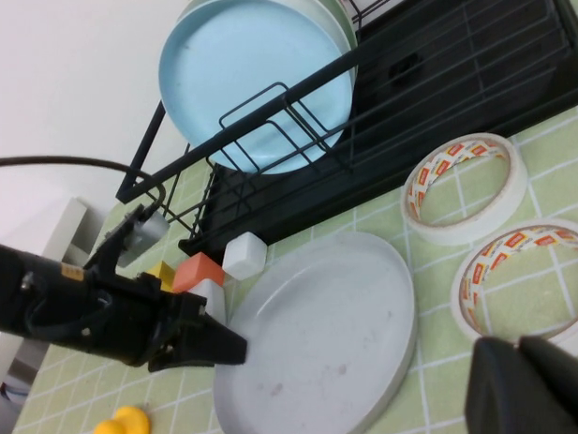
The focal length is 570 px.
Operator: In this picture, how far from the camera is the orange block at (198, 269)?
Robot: It's roughly 56.4 cm from the lens.
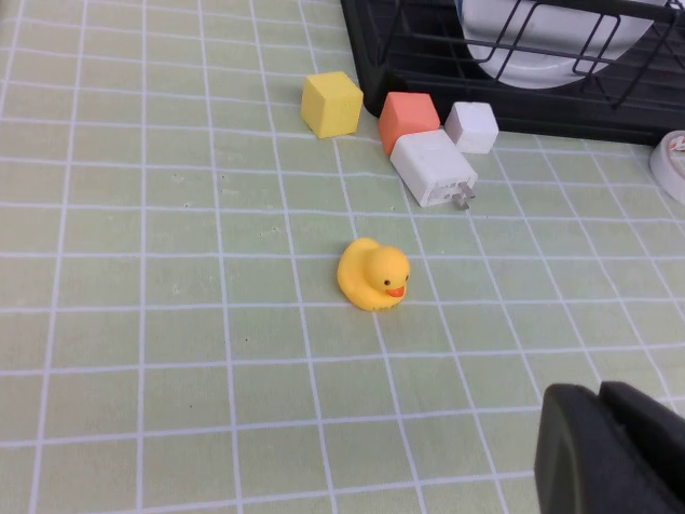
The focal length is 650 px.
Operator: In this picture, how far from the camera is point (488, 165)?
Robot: It's roughly 55.2 cm from the lens.
